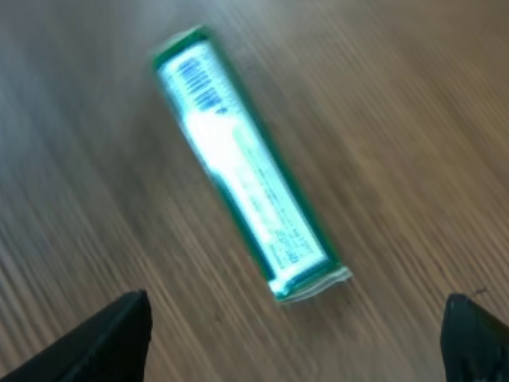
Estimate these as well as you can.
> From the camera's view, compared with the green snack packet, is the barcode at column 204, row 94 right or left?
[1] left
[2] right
1
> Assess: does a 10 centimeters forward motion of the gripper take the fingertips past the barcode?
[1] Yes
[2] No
1
